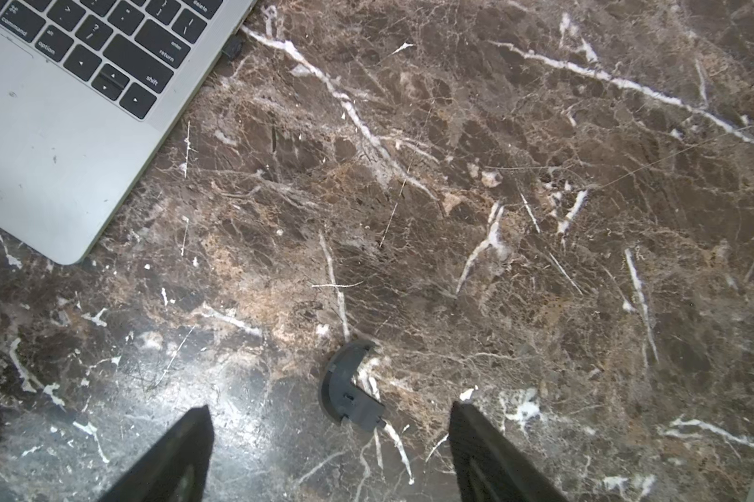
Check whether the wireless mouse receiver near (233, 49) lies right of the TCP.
no
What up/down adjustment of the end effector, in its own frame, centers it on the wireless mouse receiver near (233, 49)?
The gripper should go 10.0cm up.
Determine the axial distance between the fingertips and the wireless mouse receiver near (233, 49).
17.1cm from the fingertips.
